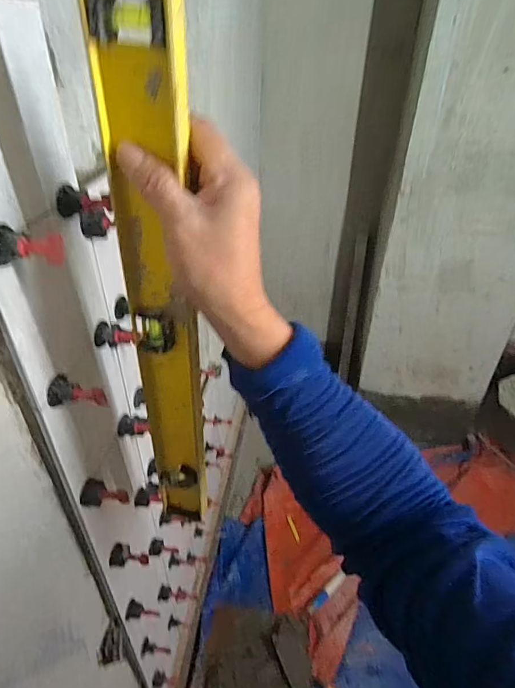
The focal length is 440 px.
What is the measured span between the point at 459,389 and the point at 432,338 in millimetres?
328

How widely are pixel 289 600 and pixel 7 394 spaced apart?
4.616ft

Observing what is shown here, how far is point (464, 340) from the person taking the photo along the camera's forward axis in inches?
68.30

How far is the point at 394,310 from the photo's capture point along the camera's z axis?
167.1 centimetres

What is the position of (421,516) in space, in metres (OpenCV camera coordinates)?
(0.117, 0.123, 0.313)

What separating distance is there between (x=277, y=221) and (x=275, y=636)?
5.085ft

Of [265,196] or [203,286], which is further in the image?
[265,196]

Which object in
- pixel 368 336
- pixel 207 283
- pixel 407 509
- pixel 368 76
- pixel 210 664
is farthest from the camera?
pixel 368 336

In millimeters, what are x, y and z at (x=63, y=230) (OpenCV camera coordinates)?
(-179, -105, 404)

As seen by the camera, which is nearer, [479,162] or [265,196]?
[479,162]

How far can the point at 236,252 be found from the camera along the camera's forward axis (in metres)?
0.28

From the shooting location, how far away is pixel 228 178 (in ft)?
0.90

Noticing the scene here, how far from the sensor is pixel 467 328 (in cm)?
169.6

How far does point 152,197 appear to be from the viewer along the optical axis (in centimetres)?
27.7

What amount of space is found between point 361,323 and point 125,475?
146.5cm

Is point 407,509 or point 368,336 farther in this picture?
point 368,336

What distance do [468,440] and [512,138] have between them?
1.27 m

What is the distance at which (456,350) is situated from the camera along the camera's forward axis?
1.76 metres

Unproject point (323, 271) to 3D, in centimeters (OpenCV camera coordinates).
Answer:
(29.4, -32.0, 194.0)

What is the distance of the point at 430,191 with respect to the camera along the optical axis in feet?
4.49

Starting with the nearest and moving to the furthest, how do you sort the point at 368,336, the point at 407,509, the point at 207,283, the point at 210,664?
the point at 207,283 → the point at 407,509 → the point at 210,664 → the point at 368,336

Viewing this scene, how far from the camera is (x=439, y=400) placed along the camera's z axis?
6.356ft

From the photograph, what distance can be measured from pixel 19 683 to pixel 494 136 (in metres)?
1.56
